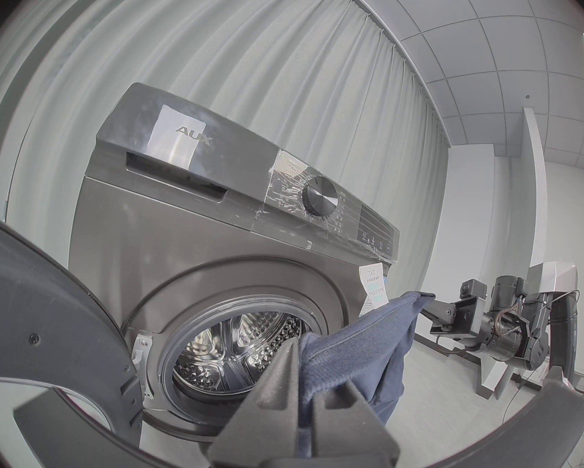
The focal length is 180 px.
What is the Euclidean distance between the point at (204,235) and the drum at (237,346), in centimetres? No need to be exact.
56 cm
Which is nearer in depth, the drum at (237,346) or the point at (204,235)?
the point at (204,235)
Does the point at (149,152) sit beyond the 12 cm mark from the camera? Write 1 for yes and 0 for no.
1
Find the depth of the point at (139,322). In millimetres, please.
184 mm
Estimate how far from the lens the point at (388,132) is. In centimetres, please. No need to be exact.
124 cm
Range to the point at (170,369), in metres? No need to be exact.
0.20 m
